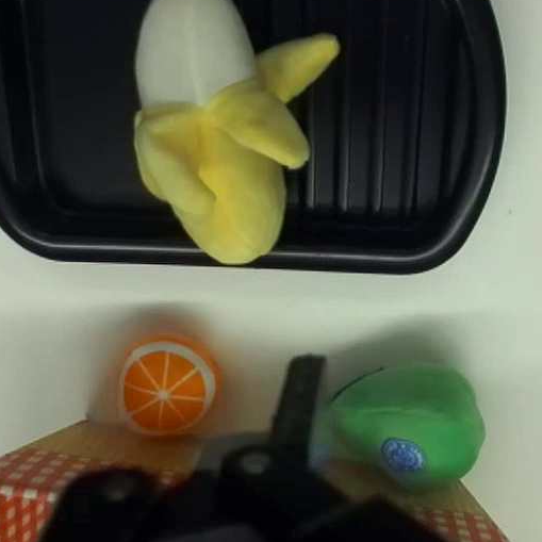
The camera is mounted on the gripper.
1. Suppose someone rolled the orange at (169, 374) directly at the green toy. Would it head toward the right or left of the photo? Format: JSON
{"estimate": "right"}
2. On a mirror-reversed display of this view, which side of the green toy would the orange at (169, 374) show up on, left or right? Format: JSON
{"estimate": "right"}
